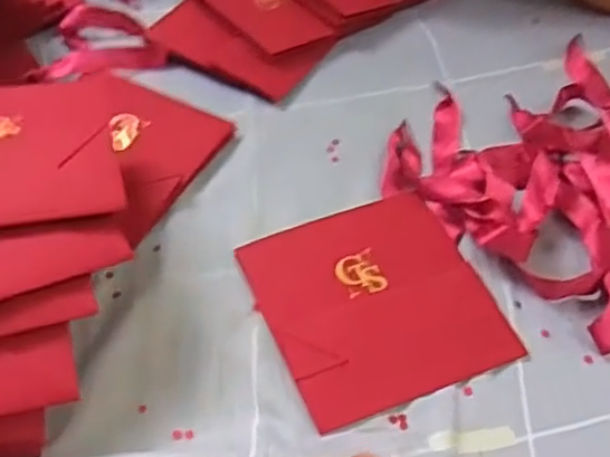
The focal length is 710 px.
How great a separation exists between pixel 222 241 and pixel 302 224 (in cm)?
5.6

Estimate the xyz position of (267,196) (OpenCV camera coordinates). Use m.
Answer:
(-0.028, -0.023, 0.518)

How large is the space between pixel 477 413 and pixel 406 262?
0.358 ft

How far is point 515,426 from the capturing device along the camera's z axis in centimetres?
42.4

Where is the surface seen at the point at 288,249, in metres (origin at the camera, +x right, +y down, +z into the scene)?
(-0.012, 0.015, 0.482)

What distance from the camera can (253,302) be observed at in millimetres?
459

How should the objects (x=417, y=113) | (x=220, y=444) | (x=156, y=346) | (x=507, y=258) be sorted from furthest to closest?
1. (x=417, y=113)
2. (x=507, y=258)
3. (x=156, y=346)
4. (x=220, y=444)

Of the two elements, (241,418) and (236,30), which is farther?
(236,30)

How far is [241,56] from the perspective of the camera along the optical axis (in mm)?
603

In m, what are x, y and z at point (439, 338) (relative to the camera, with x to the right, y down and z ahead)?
(0.083, 0.068, 0.448)

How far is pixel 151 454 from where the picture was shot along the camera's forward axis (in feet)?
1.28

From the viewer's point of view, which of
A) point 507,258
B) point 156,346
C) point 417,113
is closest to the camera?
point 156,346

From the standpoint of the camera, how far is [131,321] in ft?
1.45

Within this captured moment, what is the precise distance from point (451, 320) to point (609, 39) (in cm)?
37.3

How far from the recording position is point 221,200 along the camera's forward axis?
20.09 inches

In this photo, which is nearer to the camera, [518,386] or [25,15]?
[518,386]

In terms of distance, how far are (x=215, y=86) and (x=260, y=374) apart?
274 mm

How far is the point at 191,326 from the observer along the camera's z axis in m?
0.44

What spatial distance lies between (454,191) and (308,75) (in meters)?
0.18

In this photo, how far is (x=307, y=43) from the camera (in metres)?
0.61

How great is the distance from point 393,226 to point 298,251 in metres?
0.07

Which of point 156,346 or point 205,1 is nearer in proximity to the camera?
point 156,346

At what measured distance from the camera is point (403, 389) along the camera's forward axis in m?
0.43
